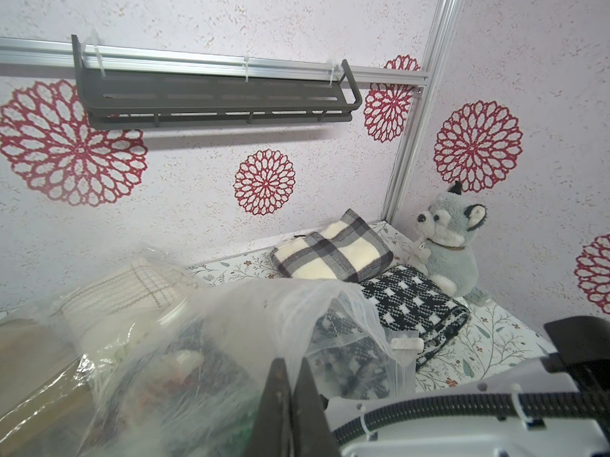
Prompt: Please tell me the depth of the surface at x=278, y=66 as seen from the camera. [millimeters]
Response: That's 502 millimeters.

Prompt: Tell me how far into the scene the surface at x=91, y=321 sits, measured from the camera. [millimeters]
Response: The surface at x=91, y=321 sits about 382 millimeters away.

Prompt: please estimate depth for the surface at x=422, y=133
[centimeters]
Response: The surface at x=422, y=133 sits about 74.5 centimeters away.

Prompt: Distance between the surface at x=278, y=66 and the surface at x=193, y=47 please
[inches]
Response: Around 6.1 inches, point to point.

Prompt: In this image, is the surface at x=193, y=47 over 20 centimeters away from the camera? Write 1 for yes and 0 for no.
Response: 1

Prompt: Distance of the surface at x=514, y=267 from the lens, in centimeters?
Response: Roughly 60.7 centimeters from the viewpoint.

